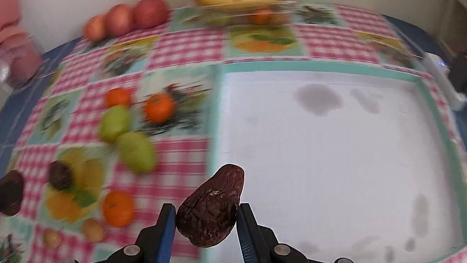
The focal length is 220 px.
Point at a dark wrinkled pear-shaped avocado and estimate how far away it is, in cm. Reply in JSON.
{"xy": [205, 218], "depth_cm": 11.1}
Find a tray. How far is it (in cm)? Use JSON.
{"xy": [348, 157], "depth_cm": 18.2}
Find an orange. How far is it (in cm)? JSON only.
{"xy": [117, 203], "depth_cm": 18.5}
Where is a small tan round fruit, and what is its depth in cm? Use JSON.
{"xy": [94, 232], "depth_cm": 18.4}
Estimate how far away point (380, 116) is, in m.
0.192
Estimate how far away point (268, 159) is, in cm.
20.1
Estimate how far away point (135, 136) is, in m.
0.212
